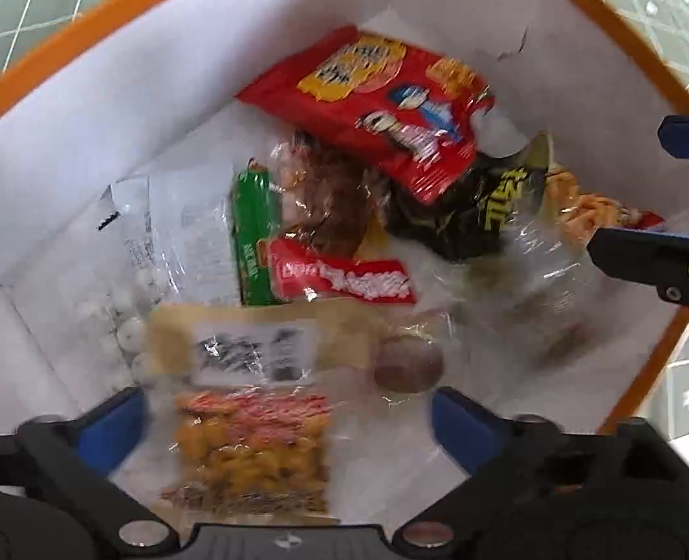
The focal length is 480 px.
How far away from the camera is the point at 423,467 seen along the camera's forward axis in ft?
0.711

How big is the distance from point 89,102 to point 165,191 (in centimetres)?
6.7

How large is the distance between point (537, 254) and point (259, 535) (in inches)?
7.18

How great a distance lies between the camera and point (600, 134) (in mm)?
220

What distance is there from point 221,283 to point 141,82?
9.7 cm

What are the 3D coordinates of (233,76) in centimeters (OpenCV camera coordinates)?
(-5.4, -10.3, 22.3)

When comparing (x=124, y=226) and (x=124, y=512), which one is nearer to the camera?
(x=124, y=512)

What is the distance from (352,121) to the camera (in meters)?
0.208

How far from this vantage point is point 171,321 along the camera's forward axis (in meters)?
0.186

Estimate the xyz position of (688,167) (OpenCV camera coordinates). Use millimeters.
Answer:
(167, -53, 184)

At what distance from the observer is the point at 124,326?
21.5 cm

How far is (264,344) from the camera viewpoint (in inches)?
7.36

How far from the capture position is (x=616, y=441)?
8.4 centimetres

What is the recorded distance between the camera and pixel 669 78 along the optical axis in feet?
0.539

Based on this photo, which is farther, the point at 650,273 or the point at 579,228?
the point at 579,228

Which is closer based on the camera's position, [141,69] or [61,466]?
[61,466]

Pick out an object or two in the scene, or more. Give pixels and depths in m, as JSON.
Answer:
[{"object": "box", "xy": [131, 2], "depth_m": 0.135}]

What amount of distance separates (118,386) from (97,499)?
16.2 cm
